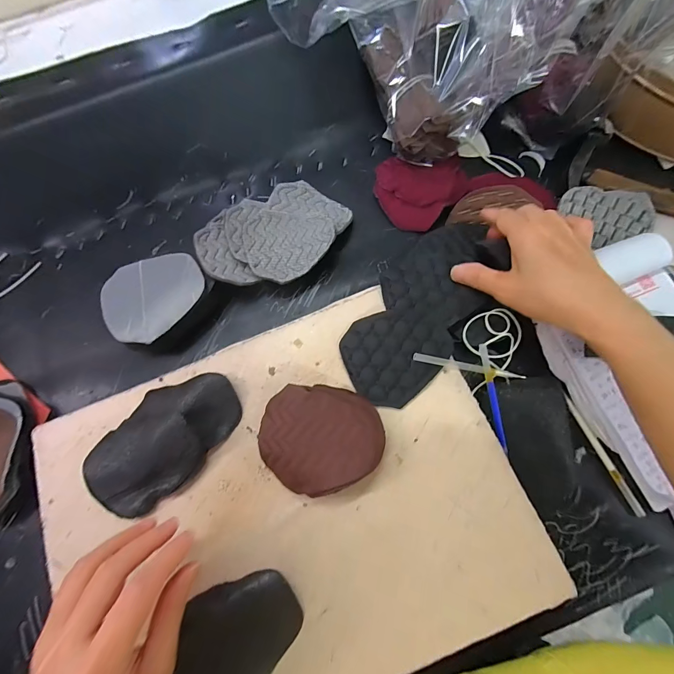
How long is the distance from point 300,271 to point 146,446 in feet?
0.707

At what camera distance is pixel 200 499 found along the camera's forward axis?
0.292 meters

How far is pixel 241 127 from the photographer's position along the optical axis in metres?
0.417

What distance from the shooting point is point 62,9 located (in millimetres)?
436

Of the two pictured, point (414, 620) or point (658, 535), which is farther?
point (658, 535)

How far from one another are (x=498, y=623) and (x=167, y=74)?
635 millimetres

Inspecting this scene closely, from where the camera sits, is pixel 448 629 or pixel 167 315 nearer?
pixel 448 629

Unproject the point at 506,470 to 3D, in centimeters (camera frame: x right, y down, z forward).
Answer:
(14.4, 11.4, 28.6)

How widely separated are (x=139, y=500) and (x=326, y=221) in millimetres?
323

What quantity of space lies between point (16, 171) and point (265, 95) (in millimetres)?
296

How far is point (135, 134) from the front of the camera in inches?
15.79

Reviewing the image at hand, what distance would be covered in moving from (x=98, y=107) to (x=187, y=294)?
0.842 feet

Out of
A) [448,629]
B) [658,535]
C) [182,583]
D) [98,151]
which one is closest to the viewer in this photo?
[182,583]

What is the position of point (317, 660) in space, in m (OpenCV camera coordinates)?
(-0.015, 0.246, 0.254)

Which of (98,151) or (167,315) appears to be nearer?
(167,315)

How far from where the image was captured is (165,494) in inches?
11.29

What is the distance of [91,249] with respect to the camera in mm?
412

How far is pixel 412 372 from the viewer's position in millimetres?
309

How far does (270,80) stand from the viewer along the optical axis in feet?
1.343

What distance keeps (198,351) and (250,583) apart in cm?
22.1

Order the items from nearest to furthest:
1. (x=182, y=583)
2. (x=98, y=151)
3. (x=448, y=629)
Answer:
(x=182, y=583), (x=448, y=629), (x=98, y=151)

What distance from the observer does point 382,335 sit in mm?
320

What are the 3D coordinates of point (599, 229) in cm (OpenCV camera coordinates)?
(28.6, -11.7, 36.6)
